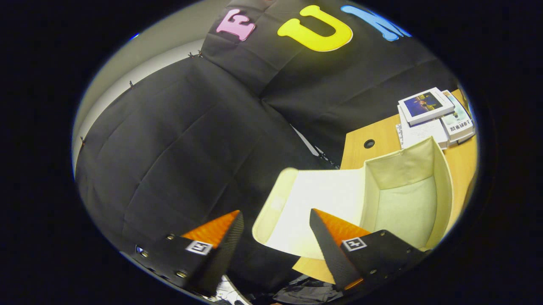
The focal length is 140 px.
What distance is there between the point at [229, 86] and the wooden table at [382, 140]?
I'd say 30.9 in.
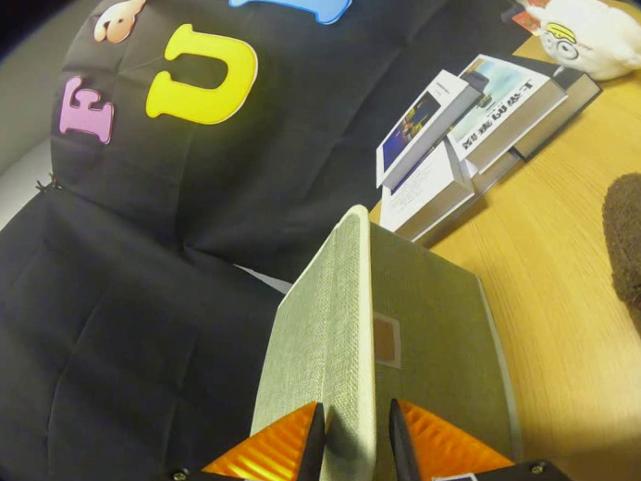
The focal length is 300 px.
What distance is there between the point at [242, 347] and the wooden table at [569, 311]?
I'd say 30.7 in.
